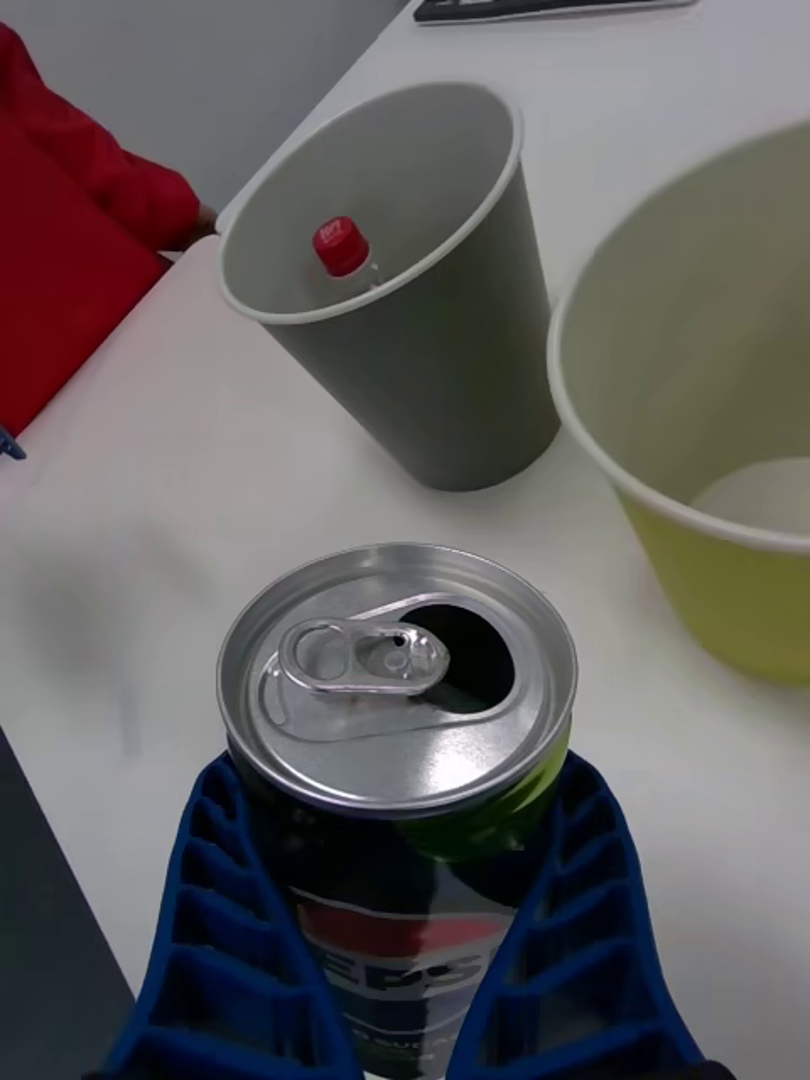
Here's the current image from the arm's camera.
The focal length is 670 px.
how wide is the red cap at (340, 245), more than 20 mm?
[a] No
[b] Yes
b
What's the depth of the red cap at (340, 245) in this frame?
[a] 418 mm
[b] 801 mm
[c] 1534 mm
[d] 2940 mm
a
